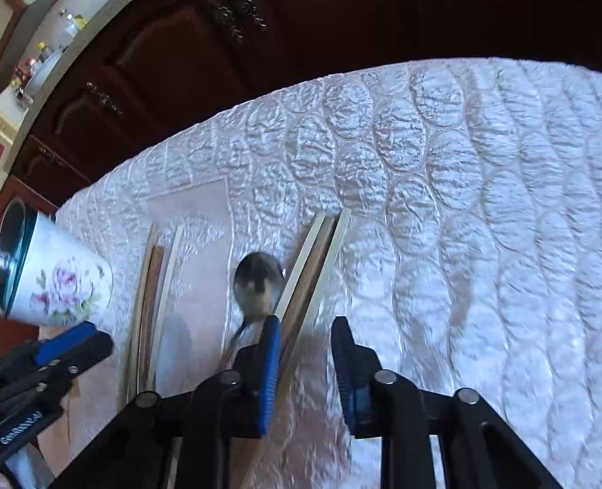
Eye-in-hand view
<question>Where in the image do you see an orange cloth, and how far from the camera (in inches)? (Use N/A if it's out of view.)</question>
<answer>N/A</answer>
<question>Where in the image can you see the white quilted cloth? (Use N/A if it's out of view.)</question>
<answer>column 475, row 208</answer>
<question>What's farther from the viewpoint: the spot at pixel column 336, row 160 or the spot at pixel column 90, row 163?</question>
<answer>The spot at pixel column 90, row 163.</answer>
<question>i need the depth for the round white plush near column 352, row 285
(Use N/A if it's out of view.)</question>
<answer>N/A</answer>
